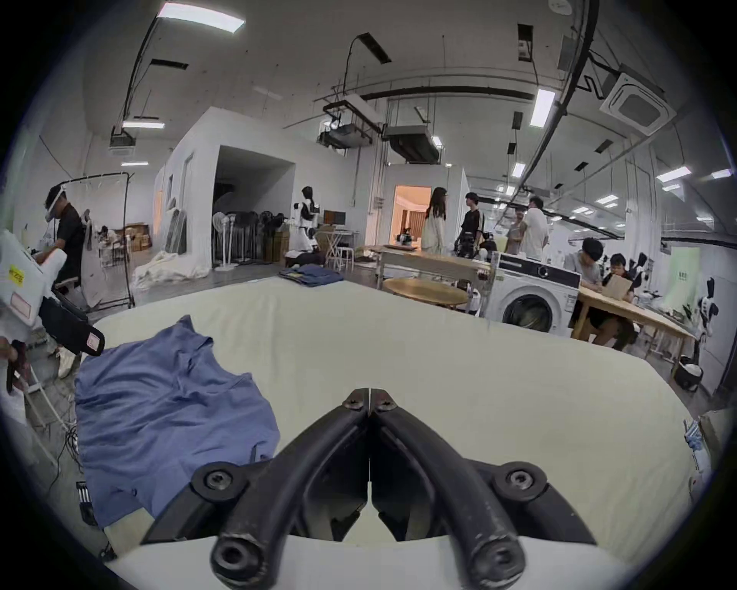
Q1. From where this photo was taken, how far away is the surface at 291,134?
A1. About 3.92 meters.

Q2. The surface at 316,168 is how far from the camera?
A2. Roughly 4.88 meters from the viewpoint.

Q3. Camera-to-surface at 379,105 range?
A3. It's 4.66 meters away.

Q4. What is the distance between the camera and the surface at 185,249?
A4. I'd estimate 2.95 meters.

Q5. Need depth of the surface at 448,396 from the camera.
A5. It's about 0.36 meters away.

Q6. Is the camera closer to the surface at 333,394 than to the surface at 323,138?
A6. yes

